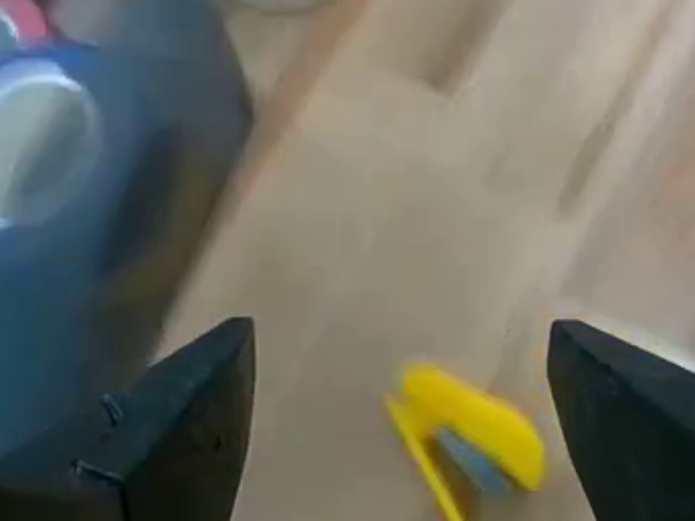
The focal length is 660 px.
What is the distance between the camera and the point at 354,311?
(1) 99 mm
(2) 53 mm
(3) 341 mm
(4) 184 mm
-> 4
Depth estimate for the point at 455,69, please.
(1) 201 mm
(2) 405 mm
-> 1
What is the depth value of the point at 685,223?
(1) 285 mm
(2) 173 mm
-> 2
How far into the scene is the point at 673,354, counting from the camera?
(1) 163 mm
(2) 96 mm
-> 1
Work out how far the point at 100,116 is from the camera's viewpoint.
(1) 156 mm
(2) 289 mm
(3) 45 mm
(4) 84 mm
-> 1
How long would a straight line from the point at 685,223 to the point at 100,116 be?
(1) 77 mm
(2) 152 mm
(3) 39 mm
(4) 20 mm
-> 2
